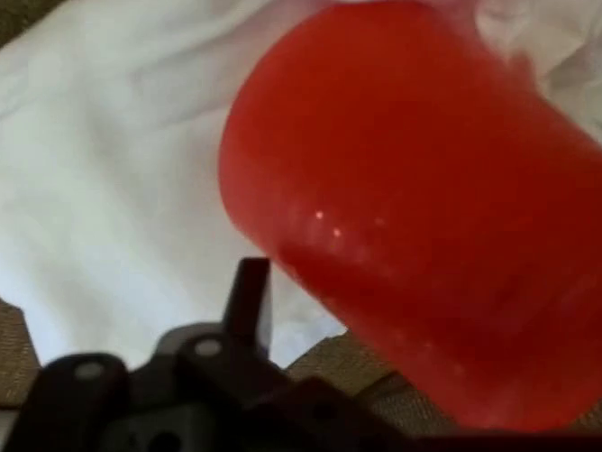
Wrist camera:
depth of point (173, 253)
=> 18.1 cm
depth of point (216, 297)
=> 19.1 cm
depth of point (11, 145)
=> 16.4 cm
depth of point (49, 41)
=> 15.1 cm
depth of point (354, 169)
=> 13.3 cm
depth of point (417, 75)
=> 13.7 cm
